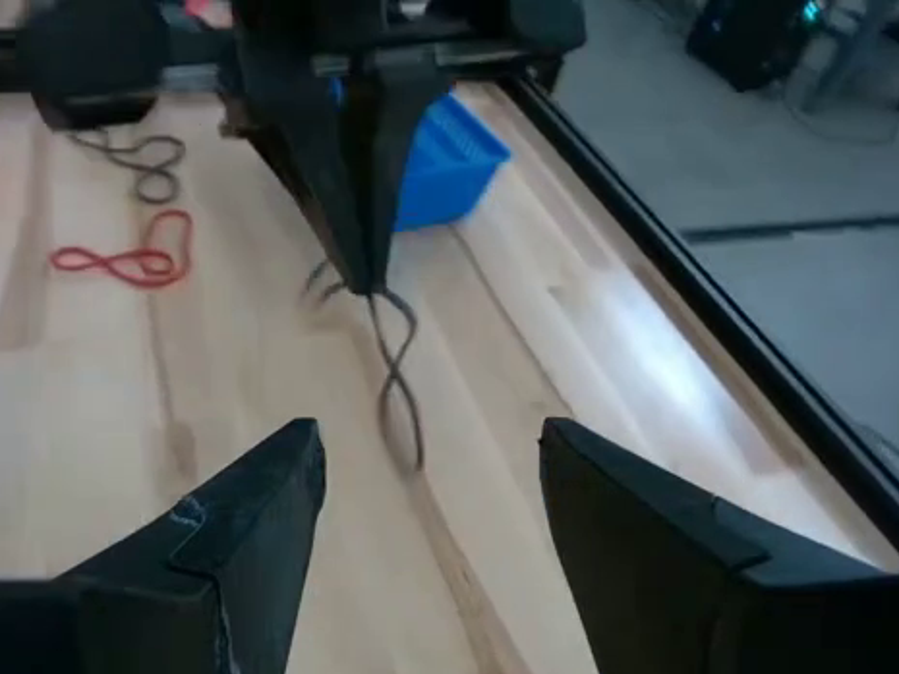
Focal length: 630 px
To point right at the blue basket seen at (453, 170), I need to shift 3.4 centimeters to the right and 1.7 centimeters up.
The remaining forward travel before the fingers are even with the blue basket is 32.7 centimeters.
